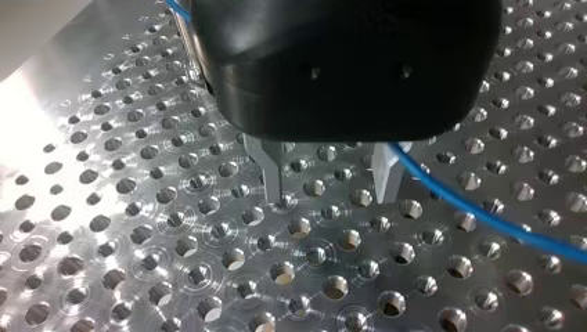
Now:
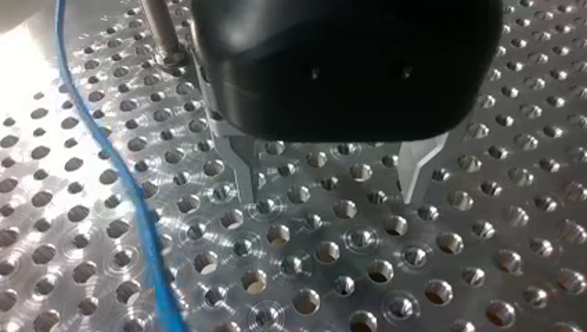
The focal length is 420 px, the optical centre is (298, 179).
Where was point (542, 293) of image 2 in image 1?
out of view
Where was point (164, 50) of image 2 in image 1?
[198, 65]
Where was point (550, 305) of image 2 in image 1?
out of view
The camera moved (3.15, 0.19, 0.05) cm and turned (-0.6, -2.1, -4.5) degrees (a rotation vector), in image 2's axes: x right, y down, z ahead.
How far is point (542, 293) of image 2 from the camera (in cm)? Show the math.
In image 1: out of view, so can't triangulate
Depth by eye ≈ 14.2 cm
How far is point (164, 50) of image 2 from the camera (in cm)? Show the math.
In image 1: (198, 65)
Lens distortion: small
Corrected for the turn = (198, 65) rotated by (0.6, 2.1, 4.5) degrees = (223, 54)
Disparity in x = 223 − 164 = 59 px
Pixels from centre = 223 − 298 = -75 px
Depth = (focal length × move right − pixels from centre × move ahead) / disparity = (420 × 3.15 − (-75) × 0.05) / 59 = (1323 − (-3.75)) / 59 = 1326.75 / 59 = 22.5 cm
